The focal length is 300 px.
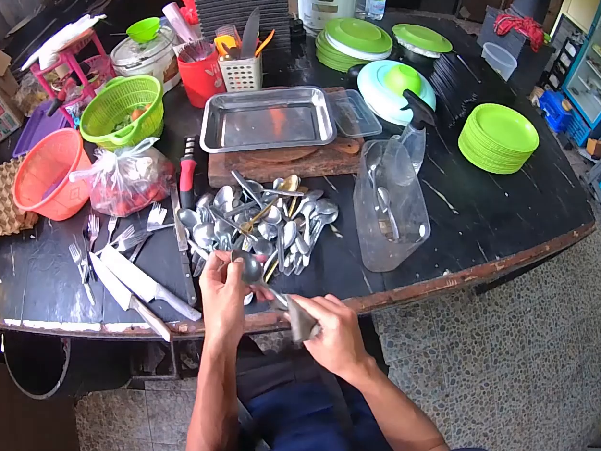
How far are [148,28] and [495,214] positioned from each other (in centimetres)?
111.8

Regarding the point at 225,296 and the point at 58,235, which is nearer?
the point at 225,296

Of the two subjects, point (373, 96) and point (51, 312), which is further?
point (373, 96)

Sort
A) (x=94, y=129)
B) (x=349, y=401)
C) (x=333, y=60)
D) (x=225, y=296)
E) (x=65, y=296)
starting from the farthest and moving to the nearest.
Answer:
(x=333, y=60)
(x=94, y=129)
(x=65, y=296)
(x=349, y=401)
(x=225, y=296)

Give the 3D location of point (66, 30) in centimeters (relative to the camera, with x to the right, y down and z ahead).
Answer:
(-59.9, -51.1, 45.6)

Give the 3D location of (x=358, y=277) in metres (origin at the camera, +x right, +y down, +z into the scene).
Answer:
(0.116, 0.102, 0.571)

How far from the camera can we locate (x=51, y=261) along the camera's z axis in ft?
1.825

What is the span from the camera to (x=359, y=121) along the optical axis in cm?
71.2

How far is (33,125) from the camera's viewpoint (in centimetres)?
75.9

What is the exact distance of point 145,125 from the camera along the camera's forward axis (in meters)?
0.612

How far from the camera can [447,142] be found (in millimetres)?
727

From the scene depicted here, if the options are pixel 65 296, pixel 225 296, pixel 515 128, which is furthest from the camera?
pixel 515 128

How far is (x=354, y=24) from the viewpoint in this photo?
0.795 metres

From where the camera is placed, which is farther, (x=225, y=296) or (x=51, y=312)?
(x=51, y=312)

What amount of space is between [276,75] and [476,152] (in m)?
0.638

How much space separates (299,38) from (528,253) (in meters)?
1.008

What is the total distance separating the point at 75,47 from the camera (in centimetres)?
51.2

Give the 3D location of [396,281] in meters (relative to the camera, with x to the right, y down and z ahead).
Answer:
(0.197, 0.115, 0.576)

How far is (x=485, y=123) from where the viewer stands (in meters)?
0.605

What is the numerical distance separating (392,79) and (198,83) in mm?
528

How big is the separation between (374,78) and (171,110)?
2.034 feet

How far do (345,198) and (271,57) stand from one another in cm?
50.8

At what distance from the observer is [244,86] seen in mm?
746
